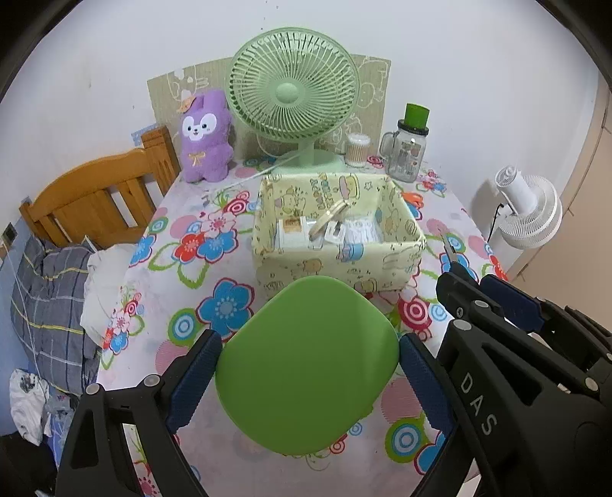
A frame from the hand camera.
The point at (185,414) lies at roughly 6.6 centimeters from the camera.
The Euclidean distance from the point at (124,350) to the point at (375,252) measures 36.6 centimeters.
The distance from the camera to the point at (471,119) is 47.0 centimeters.
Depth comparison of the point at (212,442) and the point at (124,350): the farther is the point at (124,350).
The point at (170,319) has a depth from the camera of 28.7 centimeters.
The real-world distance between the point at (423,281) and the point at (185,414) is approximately 34.5 centimeters.
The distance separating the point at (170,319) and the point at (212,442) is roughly 17.9 centimeters.
